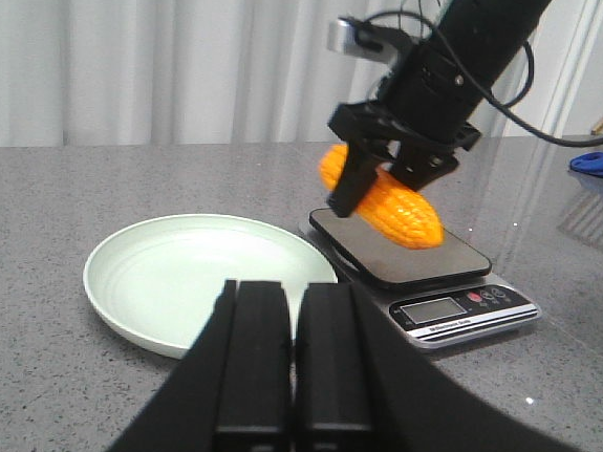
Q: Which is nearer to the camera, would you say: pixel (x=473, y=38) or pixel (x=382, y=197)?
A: pixel (x=473, y=38)
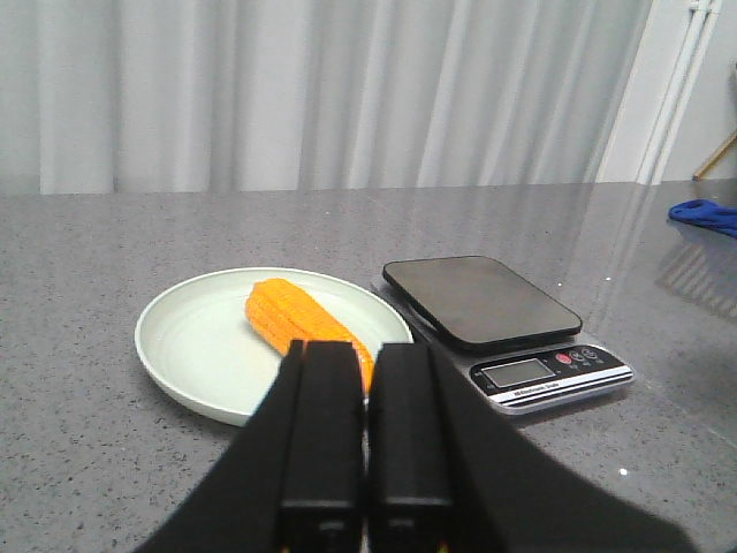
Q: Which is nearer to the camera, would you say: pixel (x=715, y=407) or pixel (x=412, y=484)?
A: pixel (x=412, y=484)
